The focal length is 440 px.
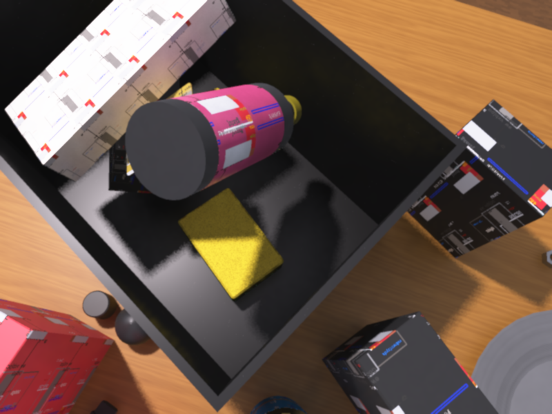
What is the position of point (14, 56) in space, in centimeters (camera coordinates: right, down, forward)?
(-25.7, -14.8, 43.5)

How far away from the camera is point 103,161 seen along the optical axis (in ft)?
1.801

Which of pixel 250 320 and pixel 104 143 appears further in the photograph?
pixel 250 320

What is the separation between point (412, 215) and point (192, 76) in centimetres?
34.0

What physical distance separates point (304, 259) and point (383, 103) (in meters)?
0.223

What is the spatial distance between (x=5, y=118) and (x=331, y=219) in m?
0.384

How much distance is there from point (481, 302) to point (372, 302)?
0.131 m

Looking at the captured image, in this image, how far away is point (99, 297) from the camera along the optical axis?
0.472m

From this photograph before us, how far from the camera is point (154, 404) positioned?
468mm

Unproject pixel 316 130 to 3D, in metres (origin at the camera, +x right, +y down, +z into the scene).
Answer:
(0.045, -0.085, 0.490)

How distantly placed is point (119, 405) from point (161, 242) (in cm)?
17.9

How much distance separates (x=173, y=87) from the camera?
46.9cm

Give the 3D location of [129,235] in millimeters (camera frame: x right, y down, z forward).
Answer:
(-173, 34, 521)

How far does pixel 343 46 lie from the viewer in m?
0.361

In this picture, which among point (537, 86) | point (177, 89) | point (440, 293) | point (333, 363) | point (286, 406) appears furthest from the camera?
point (537, 86)

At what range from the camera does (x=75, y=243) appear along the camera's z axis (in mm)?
297

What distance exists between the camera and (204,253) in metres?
0.487

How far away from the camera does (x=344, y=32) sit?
636 millimetres

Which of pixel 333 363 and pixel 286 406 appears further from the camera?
pixel 333 363

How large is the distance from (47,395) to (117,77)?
0.279 meters

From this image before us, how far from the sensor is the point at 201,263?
51.6 centimetres

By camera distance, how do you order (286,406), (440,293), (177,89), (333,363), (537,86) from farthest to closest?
1. (537,86)
2. (440,293)
3. (177,89)
4. (333,363)
5. (286,406)

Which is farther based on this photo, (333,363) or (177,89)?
(177,89)
